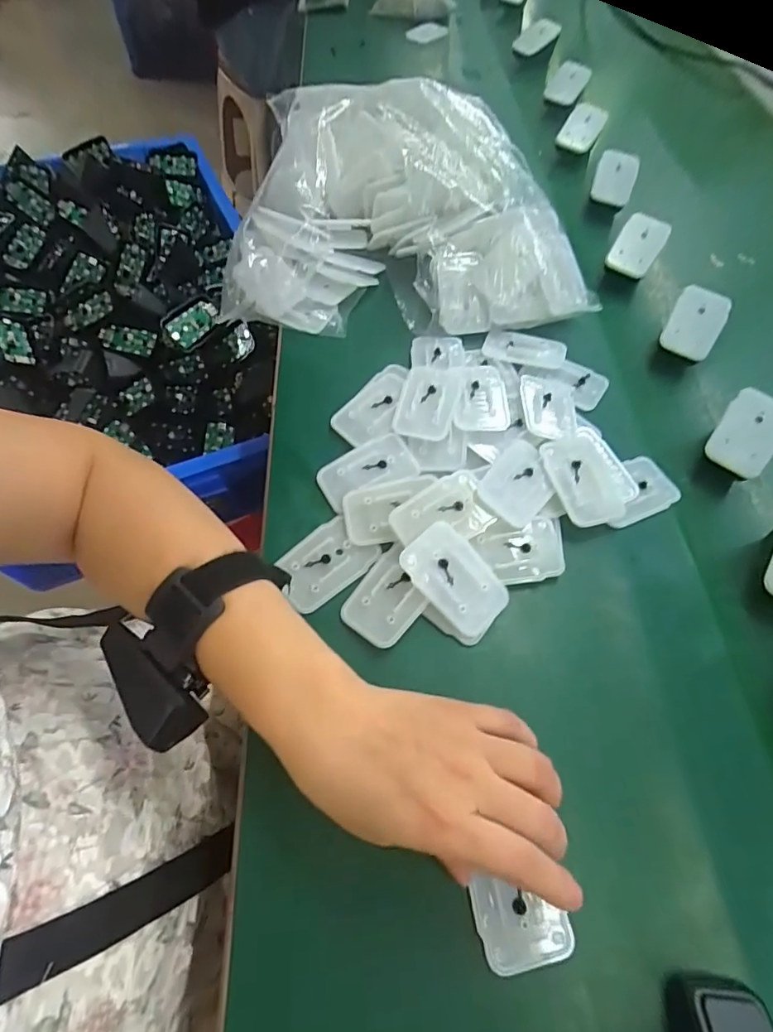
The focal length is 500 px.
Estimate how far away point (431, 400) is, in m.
0.38
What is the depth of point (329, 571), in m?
0.33
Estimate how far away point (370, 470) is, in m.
0.36
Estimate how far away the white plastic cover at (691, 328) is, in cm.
43.0
